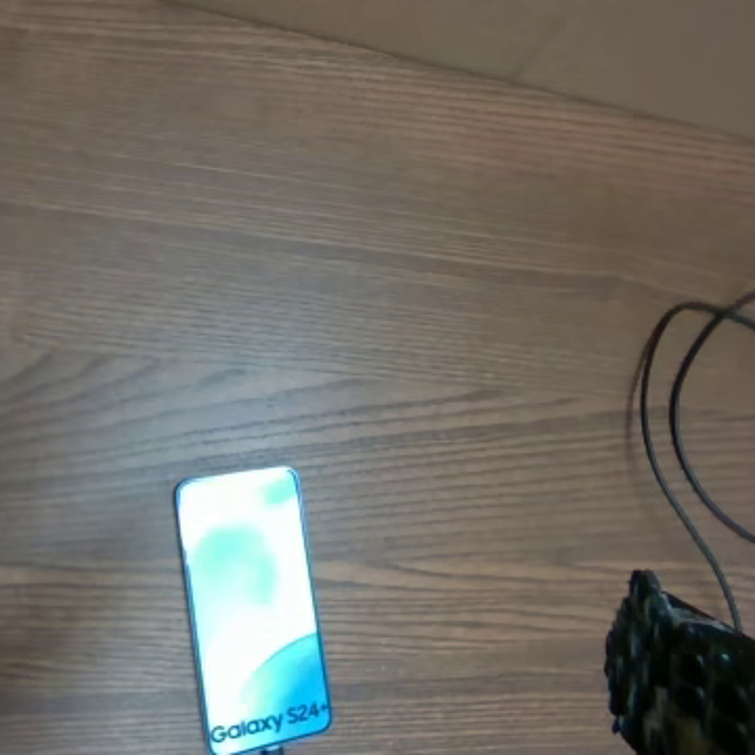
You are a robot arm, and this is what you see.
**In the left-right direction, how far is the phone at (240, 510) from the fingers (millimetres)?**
Just about 36 millimetres left.

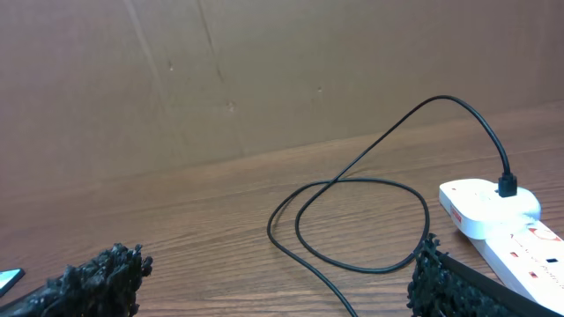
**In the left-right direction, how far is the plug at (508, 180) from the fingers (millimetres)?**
Just about 215 millimetres right.

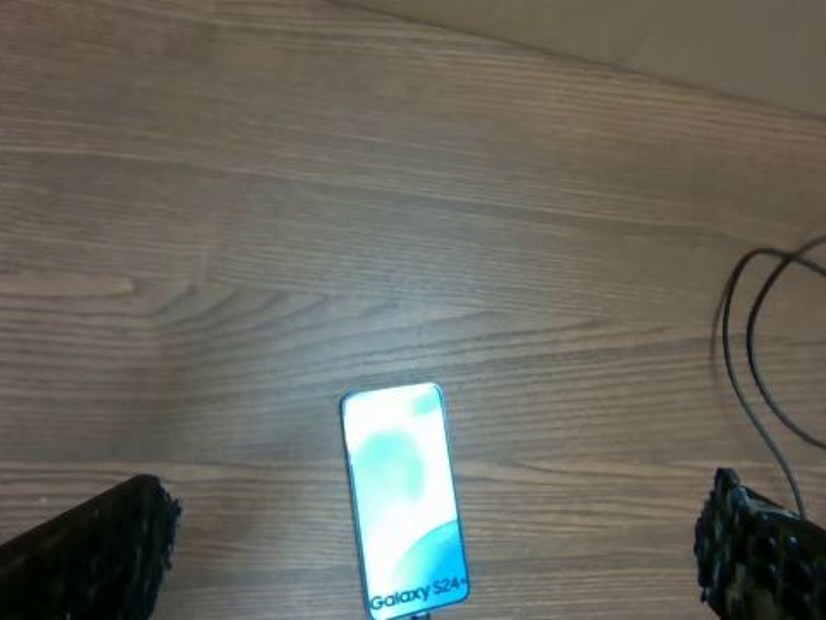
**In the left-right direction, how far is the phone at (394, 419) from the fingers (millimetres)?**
Just about 36 millimetres left.

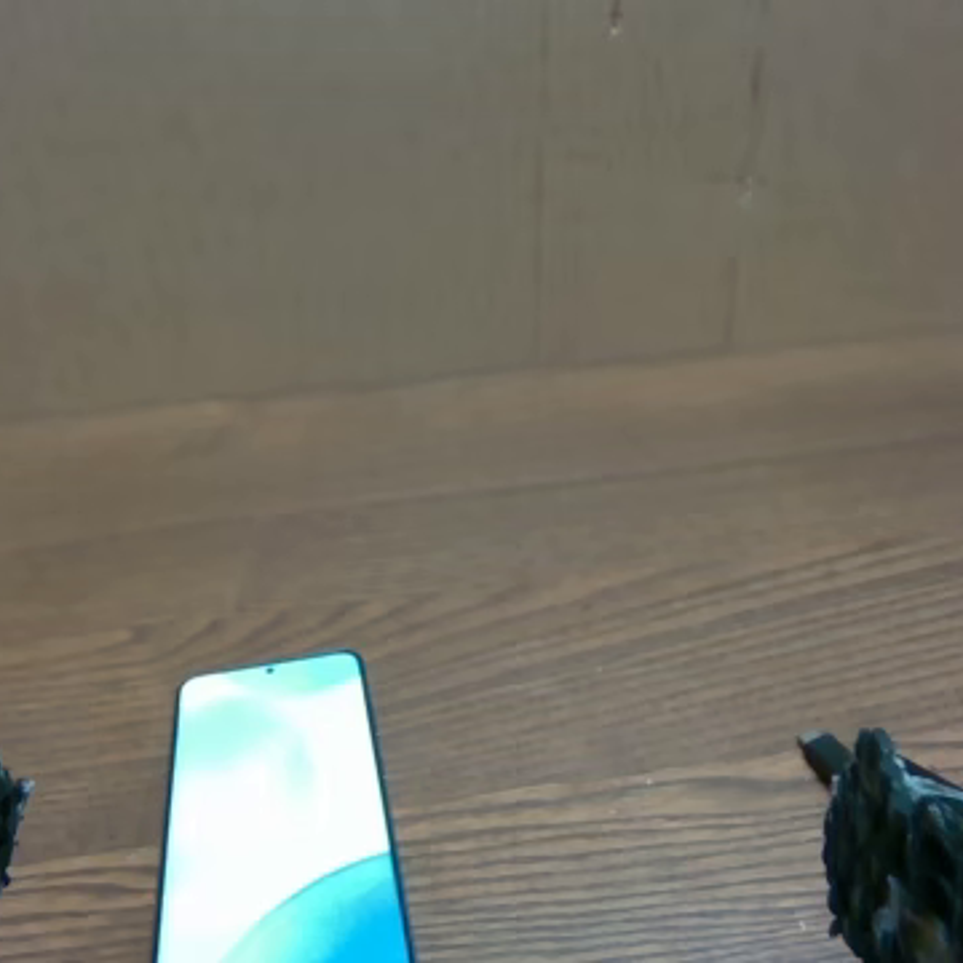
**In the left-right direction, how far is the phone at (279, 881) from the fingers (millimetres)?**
Just about 47 millimetres left.

